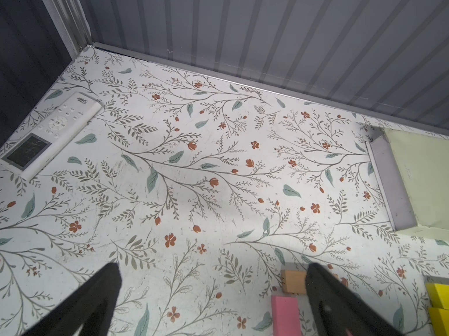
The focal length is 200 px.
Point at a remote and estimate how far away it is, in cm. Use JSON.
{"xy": [51, 135], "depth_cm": 30.2}
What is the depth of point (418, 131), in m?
0.452
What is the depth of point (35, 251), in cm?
24.4
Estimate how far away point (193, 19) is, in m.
0.395
